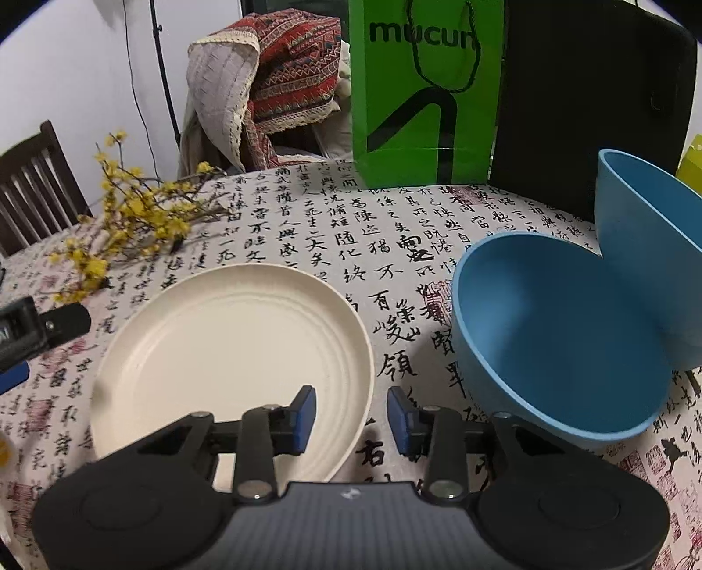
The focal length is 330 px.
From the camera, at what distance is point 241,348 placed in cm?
22.8

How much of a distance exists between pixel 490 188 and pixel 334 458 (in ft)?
1.332

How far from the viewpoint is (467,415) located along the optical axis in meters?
0.194

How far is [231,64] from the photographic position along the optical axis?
594 mm

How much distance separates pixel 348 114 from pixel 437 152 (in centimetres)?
64.5

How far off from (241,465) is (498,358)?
204 millimetres

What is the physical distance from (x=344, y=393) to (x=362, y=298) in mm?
97

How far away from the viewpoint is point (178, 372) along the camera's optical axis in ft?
0.700

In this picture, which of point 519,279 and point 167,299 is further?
point 167,299

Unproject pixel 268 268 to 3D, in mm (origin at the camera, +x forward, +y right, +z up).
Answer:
(253, -67, 39)

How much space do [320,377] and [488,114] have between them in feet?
1.228

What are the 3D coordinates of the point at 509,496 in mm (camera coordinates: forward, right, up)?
(50, 30, -34)

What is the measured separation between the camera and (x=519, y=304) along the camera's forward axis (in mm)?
225

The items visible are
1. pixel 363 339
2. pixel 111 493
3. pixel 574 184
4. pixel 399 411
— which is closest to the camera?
pixel 111 493

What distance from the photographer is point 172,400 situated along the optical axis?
19.8cm

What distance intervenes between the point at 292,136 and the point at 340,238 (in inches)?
30.92

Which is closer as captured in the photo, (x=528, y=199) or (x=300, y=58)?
(x=528, y=199)

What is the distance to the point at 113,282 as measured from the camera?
0.300 m

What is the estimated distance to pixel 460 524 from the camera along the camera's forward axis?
4.6 centimetres

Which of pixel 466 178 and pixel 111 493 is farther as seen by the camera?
pixel 466 178

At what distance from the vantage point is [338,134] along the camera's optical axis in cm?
91.9

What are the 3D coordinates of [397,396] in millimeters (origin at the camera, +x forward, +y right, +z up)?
(122, 17, -31)

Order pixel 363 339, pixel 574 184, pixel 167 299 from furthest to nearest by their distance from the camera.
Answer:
1. pixel 574 184
2. pixel 167 299
3. pixel 363 339
